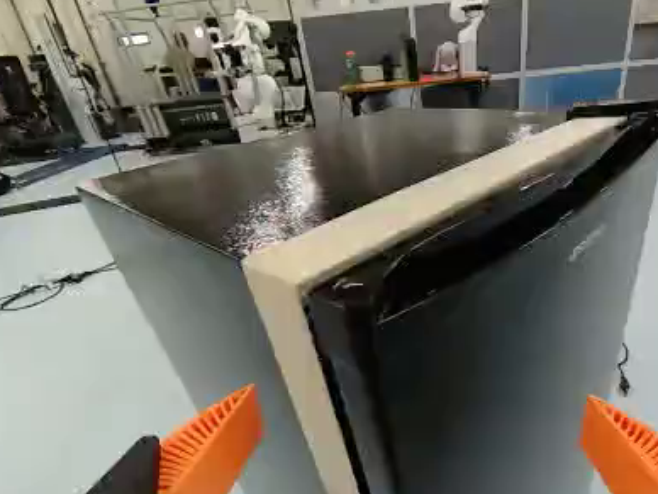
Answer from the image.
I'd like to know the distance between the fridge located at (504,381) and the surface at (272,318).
I get 6.5 inches.
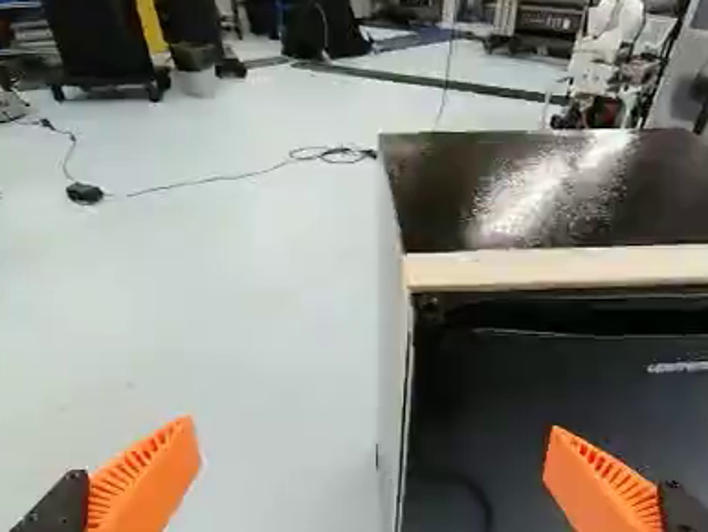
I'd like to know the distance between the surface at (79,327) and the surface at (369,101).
I get 130.0 inches.
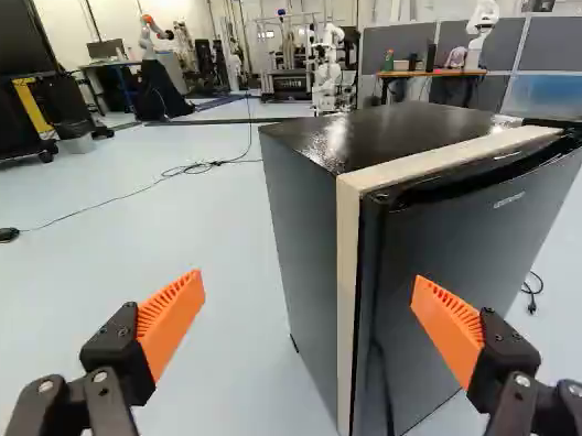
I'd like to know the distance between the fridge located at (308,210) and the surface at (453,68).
I get 129.5 inches.
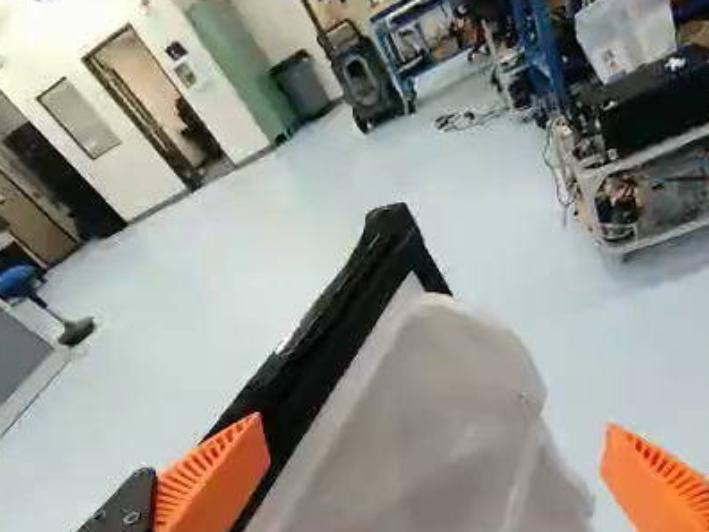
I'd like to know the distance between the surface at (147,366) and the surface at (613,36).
I get 111.6 inches.
